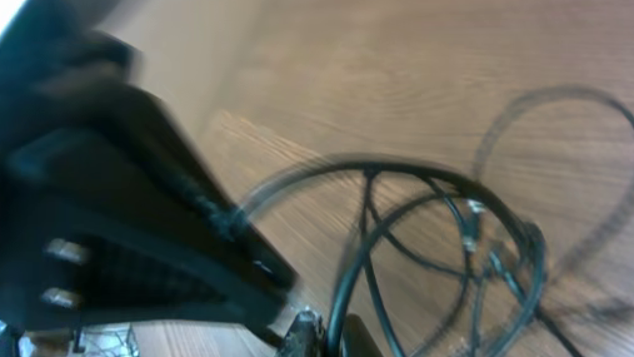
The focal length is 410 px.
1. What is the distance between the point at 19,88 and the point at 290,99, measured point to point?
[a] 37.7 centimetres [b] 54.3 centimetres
b
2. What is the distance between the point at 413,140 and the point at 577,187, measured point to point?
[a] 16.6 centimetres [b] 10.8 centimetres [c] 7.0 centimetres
a
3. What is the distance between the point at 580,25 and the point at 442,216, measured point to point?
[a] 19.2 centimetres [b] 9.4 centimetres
a
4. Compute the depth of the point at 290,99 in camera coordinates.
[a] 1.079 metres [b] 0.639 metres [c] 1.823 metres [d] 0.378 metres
b
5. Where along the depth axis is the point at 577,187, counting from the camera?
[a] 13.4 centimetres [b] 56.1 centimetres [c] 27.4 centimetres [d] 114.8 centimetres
c
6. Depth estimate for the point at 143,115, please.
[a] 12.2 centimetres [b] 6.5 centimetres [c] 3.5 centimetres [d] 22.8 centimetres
a
